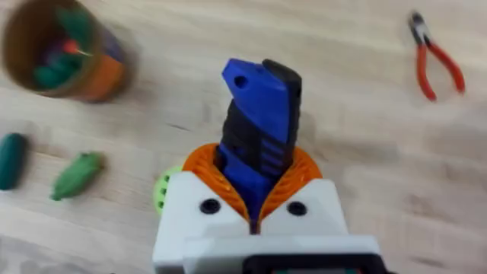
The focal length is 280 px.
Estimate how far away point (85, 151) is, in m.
0.450
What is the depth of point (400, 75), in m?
0.428
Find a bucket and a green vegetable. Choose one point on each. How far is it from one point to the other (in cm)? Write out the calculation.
Bucket: pixel (34, 29), depth: about 40.3 cm
Green vegetable: pixel (77, 176), depth: about 41.5 cm
Gap across the image: about 22.2 cm
Depth gap = 41.5 - 40.3 = 1.2 cm
Straight-line distance = sqrt(gap across the image^2 + depth gap^2) = sqrt(22.2^2 + 1.2^2) = 22.2 cm
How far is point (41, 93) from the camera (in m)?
0.361
